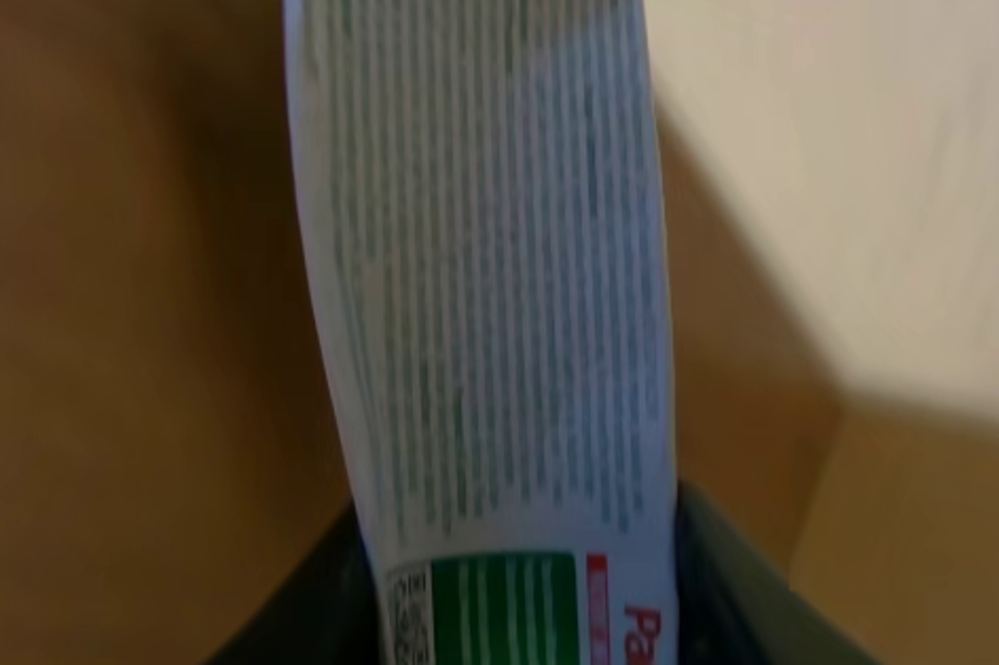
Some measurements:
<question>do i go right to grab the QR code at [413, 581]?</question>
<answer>Nope.</answer>
